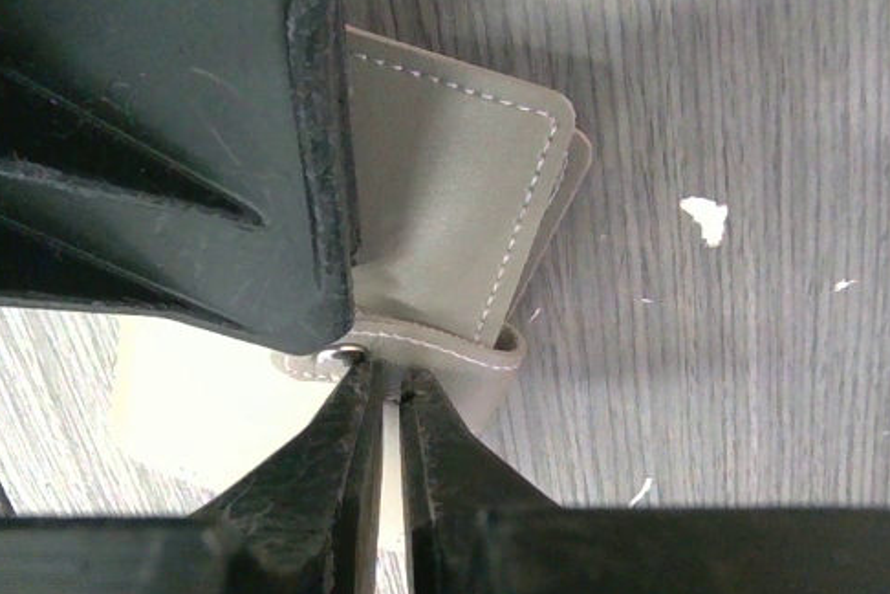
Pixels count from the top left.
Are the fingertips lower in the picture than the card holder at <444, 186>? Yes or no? yes
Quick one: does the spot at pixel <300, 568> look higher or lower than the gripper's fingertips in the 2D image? lower
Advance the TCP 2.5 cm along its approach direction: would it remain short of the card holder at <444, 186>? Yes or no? no
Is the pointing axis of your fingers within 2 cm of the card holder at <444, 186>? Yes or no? no
